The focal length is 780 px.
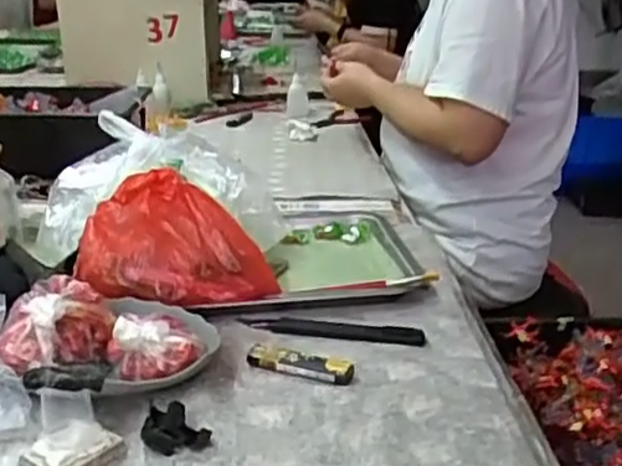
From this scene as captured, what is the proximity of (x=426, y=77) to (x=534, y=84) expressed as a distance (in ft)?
0.48

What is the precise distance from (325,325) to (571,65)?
0.70m

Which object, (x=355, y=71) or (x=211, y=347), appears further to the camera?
(x=355, y=71)

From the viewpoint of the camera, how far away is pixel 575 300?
1291 mm

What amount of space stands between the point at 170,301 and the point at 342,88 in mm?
672

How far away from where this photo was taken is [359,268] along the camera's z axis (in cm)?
76.3

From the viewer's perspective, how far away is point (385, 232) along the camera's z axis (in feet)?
2.65

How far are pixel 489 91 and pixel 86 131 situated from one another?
0.53 metres

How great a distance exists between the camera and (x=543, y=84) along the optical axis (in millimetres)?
1091

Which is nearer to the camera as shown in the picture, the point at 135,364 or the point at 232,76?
the point at 135,364

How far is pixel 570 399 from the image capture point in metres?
0.91

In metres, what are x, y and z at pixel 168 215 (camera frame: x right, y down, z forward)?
(-0.114, -0.014, 0.620)

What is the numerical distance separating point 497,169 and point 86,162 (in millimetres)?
593

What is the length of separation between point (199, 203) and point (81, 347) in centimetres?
15.6

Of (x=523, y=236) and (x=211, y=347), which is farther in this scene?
(x=523, y=236)

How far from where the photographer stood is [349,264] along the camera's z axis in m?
0.78

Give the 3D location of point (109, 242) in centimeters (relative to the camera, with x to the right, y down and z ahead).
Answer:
(-16.6, 0.8, 63.8)

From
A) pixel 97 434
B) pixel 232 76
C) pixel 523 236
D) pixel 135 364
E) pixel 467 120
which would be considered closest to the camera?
pixel 97 434

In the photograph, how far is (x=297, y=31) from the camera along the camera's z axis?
2415 millimetres

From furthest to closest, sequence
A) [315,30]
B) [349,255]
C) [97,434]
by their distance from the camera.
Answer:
1. [315,30]
2. [349,255]
3. [97,434]

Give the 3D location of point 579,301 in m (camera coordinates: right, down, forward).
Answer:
(0.440, 0.113, 1.297)

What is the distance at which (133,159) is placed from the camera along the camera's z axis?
0.76m

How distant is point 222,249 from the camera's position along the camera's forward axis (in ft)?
2.07
